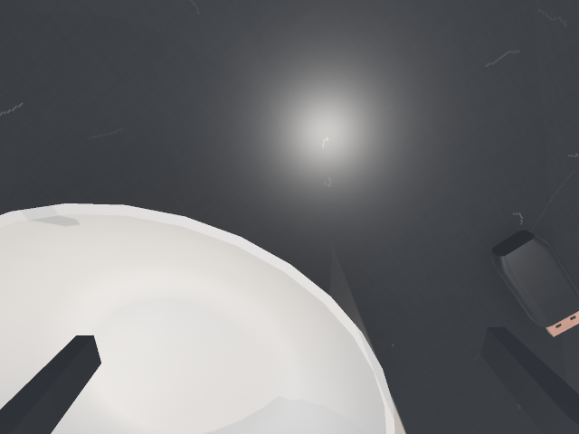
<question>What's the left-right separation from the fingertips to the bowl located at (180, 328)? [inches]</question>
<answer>left by 1.9in</answer>
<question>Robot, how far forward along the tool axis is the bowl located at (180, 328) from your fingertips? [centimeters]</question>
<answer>4.7cm</answer>
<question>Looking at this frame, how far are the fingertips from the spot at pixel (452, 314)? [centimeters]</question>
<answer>9.0cm</answer>
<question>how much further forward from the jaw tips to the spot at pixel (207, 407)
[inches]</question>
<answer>1.8in</answer>
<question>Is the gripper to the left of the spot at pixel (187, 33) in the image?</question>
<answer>no</answer>
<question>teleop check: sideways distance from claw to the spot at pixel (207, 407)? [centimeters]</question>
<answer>left by 4.0cm</answer>
